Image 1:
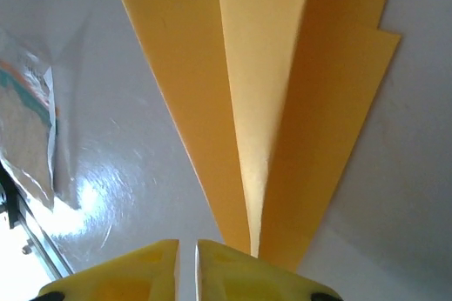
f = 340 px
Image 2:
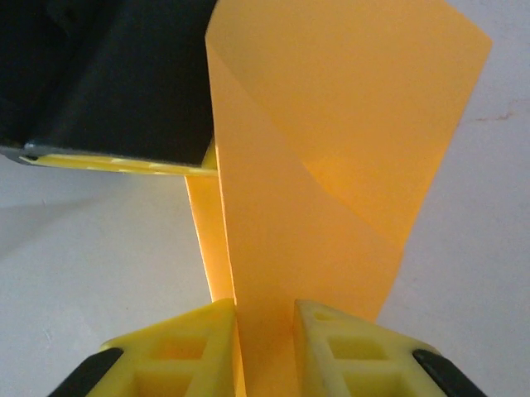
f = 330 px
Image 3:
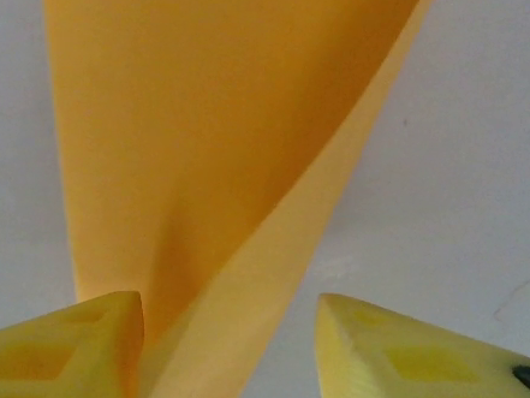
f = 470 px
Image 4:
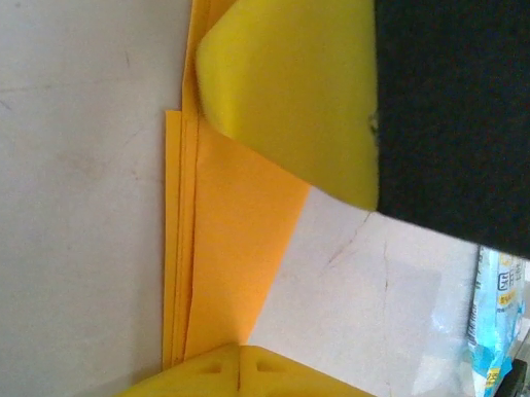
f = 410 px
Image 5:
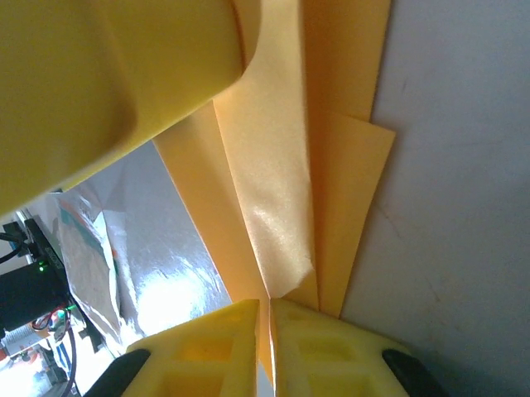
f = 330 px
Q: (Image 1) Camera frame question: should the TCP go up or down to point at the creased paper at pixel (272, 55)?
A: Up.
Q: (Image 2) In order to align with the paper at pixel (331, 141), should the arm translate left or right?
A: Right.
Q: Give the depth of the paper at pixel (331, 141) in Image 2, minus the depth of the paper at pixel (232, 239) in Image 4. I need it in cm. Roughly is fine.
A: 3 centimeters.
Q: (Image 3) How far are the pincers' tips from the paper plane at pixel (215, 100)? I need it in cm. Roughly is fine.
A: Around 4 centimeters.
